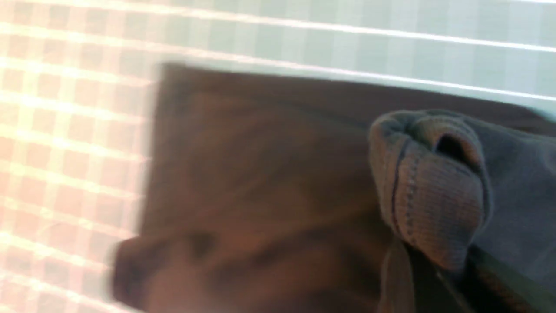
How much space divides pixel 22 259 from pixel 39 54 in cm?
23.1

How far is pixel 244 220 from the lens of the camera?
35.1cm

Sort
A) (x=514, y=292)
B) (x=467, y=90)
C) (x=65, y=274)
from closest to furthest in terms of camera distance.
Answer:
(x=514, y=292) → (x=467, y=90) → (x=65, y=274)

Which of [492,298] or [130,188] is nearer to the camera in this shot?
[492,298]

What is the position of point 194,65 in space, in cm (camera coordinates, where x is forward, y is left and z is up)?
(38.8, 9.0, 9.6)

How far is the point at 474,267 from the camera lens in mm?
92

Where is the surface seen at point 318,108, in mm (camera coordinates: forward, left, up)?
(348, -28, 48)

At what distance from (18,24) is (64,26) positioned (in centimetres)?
7.0

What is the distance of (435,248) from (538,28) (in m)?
0.294

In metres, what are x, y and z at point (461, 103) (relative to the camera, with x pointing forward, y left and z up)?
(0.318, -0.140, 0.049)

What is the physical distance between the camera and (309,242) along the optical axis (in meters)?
0.332

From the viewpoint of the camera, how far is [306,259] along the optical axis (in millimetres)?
332

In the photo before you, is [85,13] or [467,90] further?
[85,13]

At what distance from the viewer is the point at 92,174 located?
41.5 centimetres

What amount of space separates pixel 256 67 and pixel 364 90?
0.338 feet

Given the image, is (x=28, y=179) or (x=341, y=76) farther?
(x=28, y=179)

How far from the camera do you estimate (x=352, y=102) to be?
34.1 cm

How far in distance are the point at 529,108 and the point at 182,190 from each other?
11.93 inches

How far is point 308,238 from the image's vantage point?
13.10 inches

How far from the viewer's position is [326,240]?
1.080 ft

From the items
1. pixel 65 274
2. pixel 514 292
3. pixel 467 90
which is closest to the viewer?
pixel 514 292

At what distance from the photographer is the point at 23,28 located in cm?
46.0

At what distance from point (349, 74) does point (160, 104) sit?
19.0 cm
